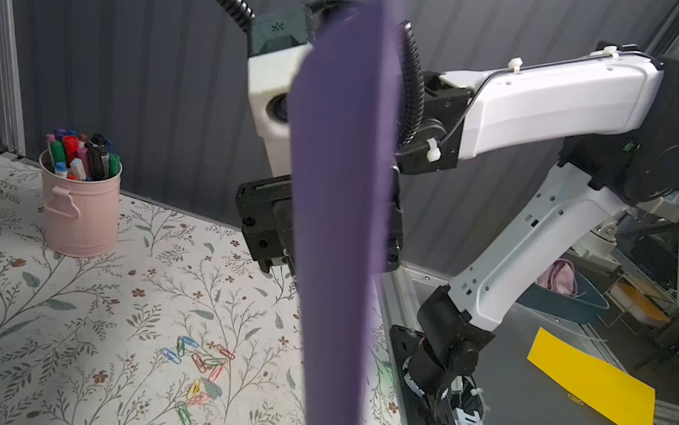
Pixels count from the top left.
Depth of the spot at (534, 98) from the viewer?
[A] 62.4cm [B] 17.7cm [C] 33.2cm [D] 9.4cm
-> C
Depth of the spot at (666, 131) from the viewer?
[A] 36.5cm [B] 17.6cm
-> A
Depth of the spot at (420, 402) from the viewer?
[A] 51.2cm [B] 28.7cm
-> A
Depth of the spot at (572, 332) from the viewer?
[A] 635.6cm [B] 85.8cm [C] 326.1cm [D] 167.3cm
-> B
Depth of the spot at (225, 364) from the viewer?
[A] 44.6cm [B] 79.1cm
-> A
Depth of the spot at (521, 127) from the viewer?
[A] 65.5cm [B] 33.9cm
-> B
